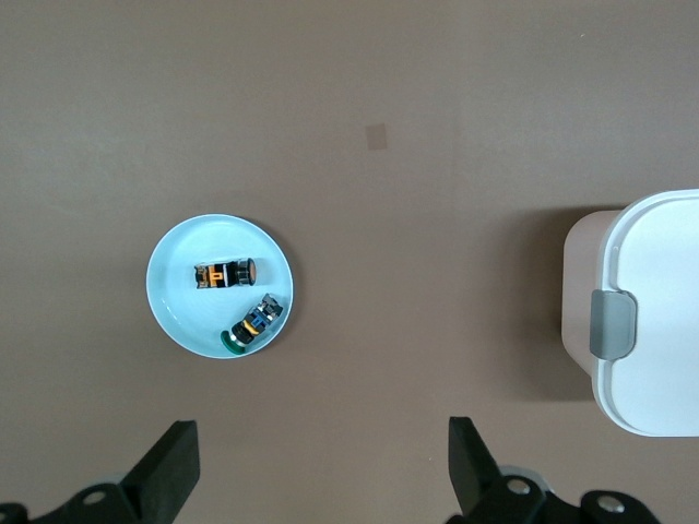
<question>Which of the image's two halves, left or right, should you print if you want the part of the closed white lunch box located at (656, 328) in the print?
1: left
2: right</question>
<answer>2</answer>
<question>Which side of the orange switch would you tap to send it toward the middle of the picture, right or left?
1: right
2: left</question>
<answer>2</answer>
